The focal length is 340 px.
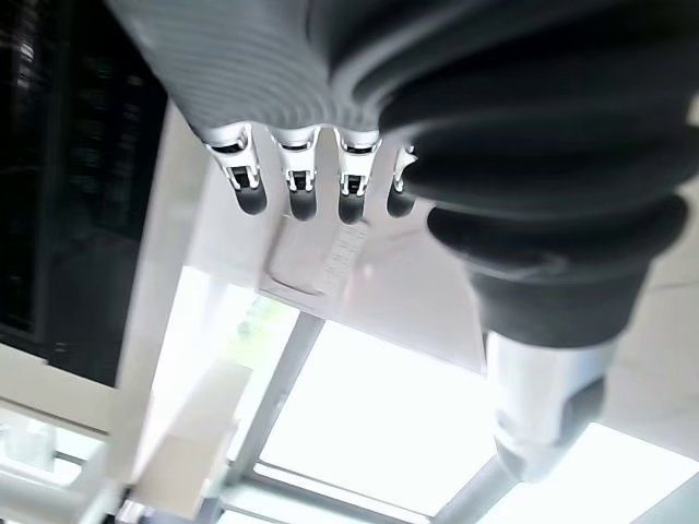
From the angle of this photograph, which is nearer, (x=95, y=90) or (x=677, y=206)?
(x=677, y=206)

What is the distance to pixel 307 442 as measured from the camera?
1.74 meters

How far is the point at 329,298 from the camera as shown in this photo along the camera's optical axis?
935 mm

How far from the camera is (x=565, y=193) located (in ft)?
0.17

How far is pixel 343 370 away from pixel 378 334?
0.65 metres

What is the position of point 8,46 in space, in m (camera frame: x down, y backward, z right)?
(-0.199, -0.279, -0.292)

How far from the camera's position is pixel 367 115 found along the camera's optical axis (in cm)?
7.4

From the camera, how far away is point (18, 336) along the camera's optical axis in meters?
0.39

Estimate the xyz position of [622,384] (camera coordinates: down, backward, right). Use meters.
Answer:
(0.267, -0.895, 0.694)

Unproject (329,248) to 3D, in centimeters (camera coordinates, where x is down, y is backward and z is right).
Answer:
(-8.7, -86.3, -6.9)

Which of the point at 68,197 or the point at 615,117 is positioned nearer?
the point at 615,117

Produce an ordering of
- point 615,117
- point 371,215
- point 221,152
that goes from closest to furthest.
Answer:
point 615,117
point 221,152
point 371,215

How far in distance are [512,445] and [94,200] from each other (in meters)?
0.39

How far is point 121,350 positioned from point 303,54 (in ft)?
1.43

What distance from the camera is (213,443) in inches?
24.96

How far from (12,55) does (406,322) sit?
0.85 meters

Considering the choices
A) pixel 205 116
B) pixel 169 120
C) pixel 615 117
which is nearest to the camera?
pixel 615 117

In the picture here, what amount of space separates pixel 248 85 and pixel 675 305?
1.05m

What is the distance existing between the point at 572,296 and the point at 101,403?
0.54 metres

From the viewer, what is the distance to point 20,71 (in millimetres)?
286

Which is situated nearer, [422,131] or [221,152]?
[422,131]

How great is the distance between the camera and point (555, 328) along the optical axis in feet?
0.22

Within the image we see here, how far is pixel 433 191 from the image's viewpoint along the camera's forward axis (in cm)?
6.5
